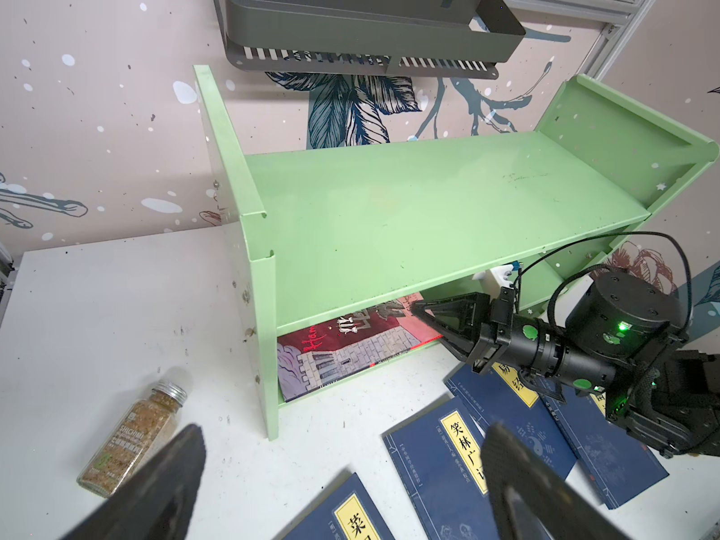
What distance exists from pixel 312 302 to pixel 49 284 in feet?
1.733

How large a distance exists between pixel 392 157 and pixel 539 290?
0.323 m

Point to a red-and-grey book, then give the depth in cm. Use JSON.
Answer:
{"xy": [346, 351], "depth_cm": 35.9}

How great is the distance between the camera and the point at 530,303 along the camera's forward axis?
48.3 cm

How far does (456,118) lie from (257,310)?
0.696 metres

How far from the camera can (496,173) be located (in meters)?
0.390

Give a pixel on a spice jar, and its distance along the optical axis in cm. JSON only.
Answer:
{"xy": [130, 438], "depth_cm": 32.7}

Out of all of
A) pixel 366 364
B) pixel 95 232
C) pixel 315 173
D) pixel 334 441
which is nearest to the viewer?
pixel 315 173

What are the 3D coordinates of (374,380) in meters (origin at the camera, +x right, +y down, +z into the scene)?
(0.021, 0.162, 0.485)

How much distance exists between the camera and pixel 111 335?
17.24 inches

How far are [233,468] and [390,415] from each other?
0.221 metres

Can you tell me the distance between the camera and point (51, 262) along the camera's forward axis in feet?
1.589

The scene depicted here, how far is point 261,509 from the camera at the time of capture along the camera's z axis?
35.8cm

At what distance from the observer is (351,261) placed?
251 mm

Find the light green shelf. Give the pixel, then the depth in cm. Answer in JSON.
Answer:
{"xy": [426, 211], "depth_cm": 31.3}

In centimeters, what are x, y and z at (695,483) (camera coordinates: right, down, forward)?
(50.4, 30.0, 49.8)

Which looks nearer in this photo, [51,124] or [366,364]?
[366,364]

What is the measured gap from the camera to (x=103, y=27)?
35.9 cm

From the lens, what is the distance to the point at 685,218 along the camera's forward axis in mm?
635

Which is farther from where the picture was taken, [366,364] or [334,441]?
[334,441]
